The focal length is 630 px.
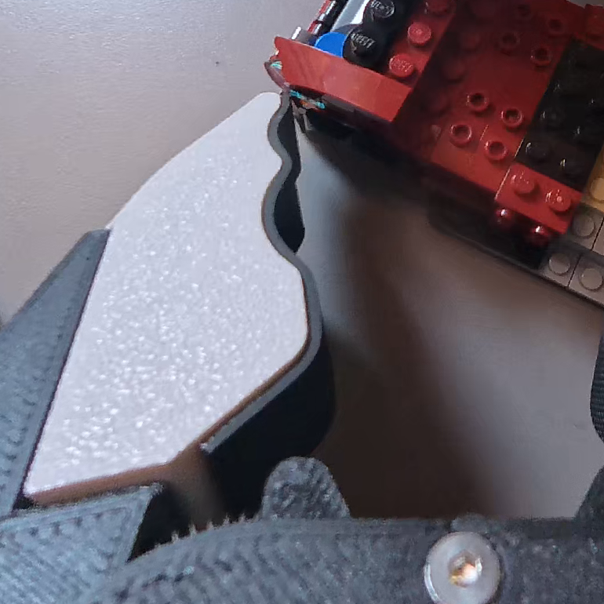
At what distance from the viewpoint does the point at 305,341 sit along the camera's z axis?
0.259 feet

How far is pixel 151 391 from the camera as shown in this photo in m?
0.078

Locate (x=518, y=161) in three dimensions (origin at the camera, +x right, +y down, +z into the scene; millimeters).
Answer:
(44, -28, 123)

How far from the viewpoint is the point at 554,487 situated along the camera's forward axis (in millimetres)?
143

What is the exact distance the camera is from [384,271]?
152mm

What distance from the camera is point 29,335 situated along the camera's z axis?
8.7 centimetres

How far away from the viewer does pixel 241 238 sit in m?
0.093

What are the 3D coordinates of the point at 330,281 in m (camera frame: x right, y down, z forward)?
(0.008, -0.005, 0.154)

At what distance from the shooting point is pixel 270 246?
0.091 m

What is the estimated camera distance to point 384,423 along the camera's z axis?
0.150 m

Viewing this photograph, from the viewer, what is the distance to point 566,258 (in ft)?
0.447
